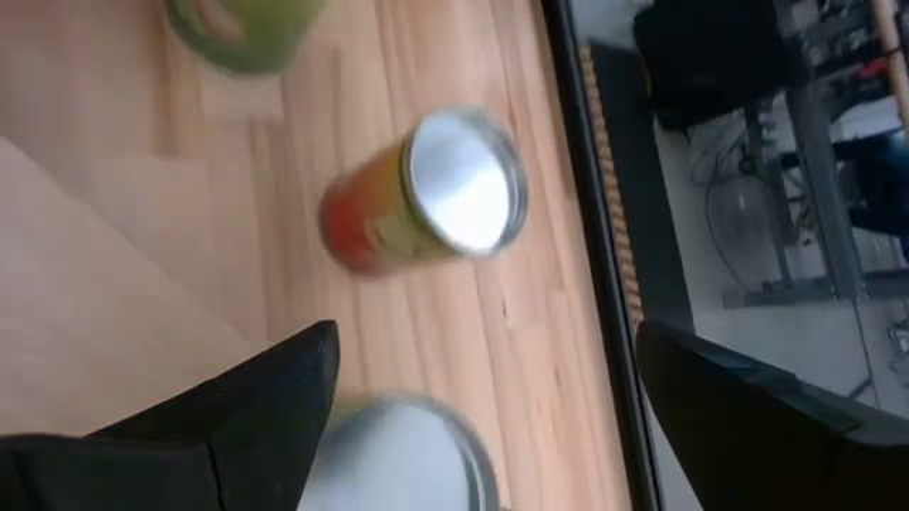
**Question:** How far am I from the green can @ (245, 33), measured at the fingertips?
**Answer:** I estimate 19.7 cm.

